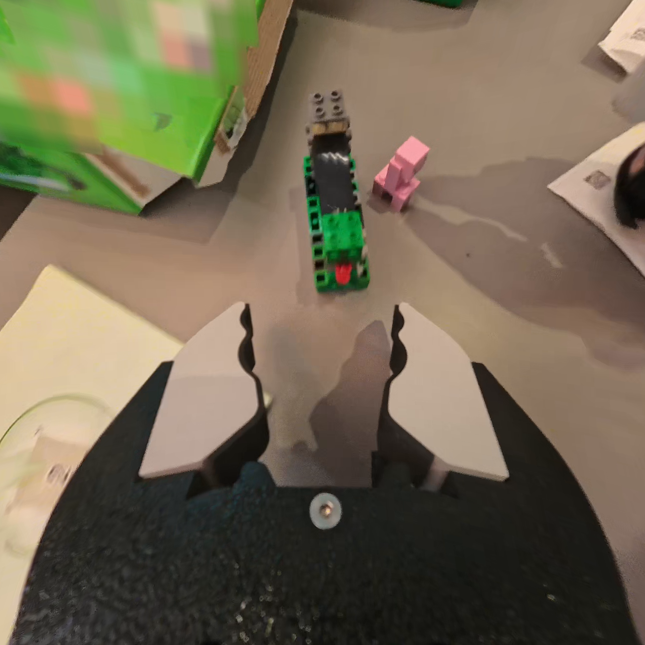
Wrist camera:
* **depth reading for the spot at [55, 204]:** 196 millimetres.
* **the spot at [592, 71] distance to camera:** 190 millimetres.
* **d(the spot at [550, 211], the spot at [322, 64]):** 196 millimetres.
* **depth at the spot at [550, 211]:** 171 millimetres.
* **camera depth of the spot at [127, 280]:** 180 millimetres.
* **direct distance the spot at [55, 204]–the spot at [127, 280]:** 88 millimetres.
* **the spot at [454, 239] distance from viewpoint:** 172 millimetres.
